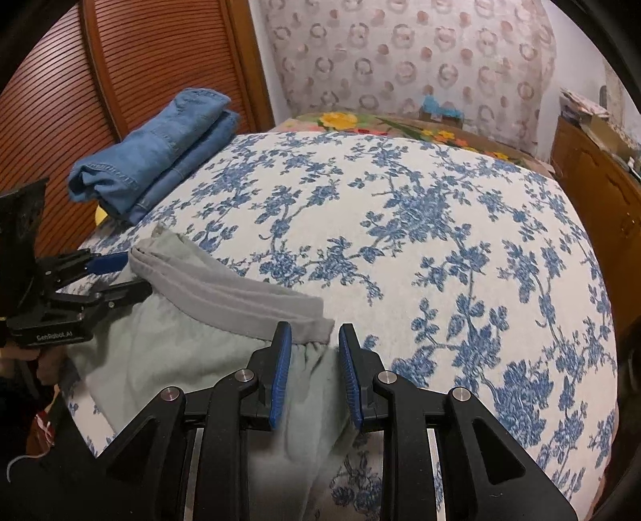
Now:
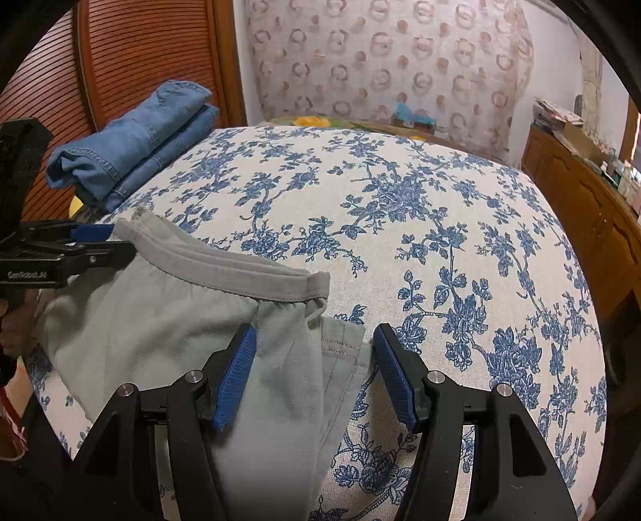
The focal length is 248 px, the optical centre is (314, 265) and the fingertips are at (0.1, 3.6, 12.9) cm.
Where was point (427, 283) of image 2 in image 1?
[442, 312]
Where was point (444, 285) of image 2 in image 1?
[460, 314]
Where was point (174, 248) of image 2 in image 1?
[189, 282]
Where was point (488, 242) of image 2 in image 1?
[512, 263]
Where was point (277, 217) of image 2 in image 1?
[296, 237]
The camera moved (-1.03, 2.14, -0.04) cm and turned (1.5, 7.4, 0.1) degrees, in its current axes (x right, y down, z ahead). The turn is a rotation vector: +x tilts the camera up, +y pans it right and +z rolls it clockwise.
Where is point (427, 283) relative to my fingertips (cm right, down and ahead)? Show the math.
In image 1: (442, 312)
Lens distortion: too large to triangulate
Depth: about 14.4 cm
Right of the camera: about 7.1 cm
Down from the camera: about 1.1 cm
From the fingertips = (right, down, depth) - fingertips = (7.1, 1.1, 14.4) - (0.1, 3.6, 12.9) = (7.0, -2.5, 1.5) cm
Between the fingers? no
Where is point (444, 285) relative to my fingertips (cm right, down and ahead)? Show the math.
In image 1: (460, 314)
Lens distortion: too large to triangulate
Depth: about 14.1 cm
Right of the camera: about 8.3 cm
Down from the camera: about 1.3 cm
From the fingertips = (right, down, depth) - fingertips = (8.3, 1.3, 14.1) - (0.1, 3.6, 12.9) = (8.2, -2.3, 1.2) cm
Between the fingers? no
